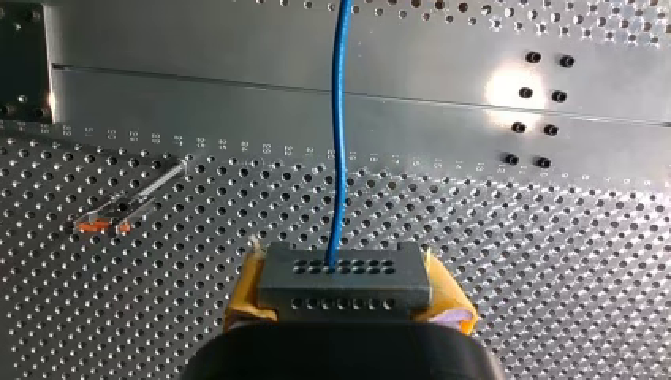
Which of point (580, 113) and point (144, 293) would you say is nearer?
point (580, 113)

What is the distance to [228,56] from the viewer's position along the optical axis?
41.4cm

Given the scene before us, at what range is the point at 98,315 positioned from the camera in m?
0.490

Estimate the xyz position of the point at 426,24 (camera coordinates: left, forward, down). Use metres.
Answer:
(-0.076, 0.407, -0.152)

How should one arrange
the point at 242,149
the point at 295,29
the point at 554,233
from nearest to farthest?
1. the point at 295,29
2. the point at 242,149
3. the point at 554,233

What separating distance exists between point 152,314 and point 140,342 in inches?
1.46

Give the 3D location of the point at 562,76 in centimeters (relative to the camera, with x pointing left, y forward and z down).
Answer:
(-19.8, 42.1, -11.1)

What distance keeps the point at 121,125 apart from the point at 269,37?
156 mm

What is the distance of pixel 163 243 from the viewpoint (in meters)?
0.465

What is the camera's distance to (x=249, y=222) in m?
0.460

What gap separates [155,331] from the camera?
19.48 inches

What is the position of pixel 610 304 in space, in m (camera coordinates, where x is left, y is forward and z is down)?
(-0.280, 0.491, 0.104)

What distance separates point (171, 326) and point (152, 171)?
0.167m

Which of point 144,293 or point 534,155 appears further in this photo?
point 144,293

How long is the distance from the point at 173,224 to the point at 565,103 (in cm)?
38.0

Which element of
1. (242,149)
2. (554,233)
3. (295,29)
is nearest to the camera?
(295,29)

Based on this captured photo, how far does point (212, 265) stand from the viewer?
1.552 ft

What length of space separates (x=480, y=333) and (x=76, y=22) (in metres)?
0.480

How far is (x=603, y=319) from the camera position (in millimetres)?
496

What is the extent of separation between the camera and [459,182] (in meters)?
0.450

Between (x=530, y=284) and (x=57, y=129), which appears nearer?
(x=57, y=129)

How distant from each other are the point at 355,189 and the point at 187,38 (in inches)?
7.78

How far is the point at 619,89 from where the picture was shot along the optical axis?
1.395ft
